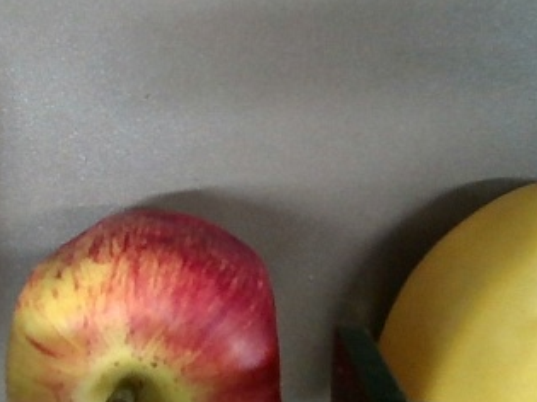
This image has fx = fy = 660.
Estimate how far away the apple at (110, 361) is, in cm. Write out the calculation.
Real size ≈ 5.9 cm
Edge pixels: (7, 361), (278, 361)
Apparent size = 278 − 7 = 271 px
Distance from the camera = focal length × real size ÷ apparent size = 660 × 5.9 ÷ 271 = 14.4 cm
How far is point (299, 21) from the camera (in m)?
0.193
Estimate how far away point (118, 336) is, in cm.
13.8
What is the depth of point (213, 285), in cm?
14.2
